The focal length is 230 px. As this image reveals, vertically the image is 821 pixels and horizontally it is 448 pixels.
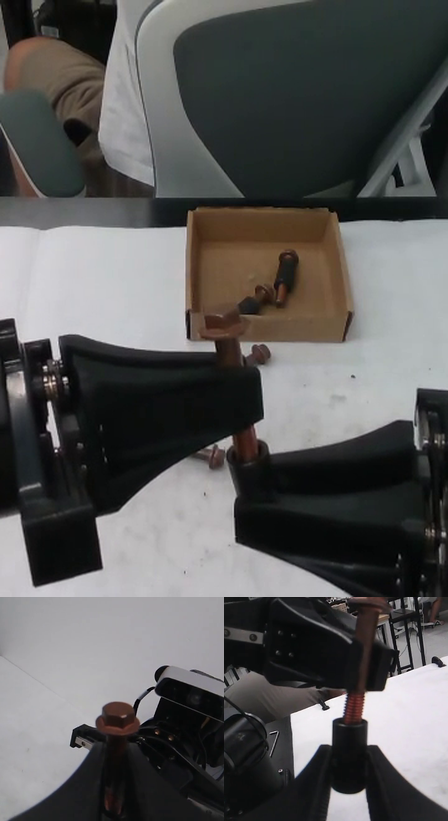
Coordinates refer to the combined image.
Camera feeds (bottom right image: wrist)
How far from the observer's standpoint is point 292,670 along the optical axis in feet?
0.481

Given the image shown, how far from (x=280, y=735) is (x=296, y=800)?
604mm

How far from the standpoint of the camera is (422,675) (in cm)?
71.5

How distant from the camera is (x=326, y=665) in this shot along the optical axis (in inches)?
4.68

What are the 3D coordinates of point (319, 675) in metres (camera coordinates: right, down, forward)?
(-0.009, -0.018, 0.123)

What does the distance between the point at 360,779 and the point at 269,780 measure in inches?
14.20

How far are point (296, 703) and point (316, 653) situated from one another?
0.717 meters

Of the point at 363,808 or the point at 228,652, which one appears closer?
the point at 228,652

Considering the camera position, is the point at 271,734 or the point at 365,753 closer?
the point at 365,753

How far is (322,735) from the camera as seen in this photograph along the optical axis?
0.590 metres

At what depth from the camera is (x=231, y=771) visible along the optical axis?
1.219ft

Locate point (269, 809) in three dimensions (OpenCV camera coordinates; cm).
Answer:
(-1.8, 2.8, 6.6)

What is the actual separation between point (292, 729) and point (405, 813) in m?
0.617

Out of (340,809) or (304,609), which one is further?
(340,809)

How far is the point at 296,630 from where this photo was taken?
0.468 ft

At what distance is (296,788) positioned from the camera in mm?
79

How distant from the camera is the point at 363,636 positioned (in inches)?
3.72

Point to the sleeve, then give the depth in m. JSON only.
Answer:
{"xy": [348, 753], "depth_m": 0.107}
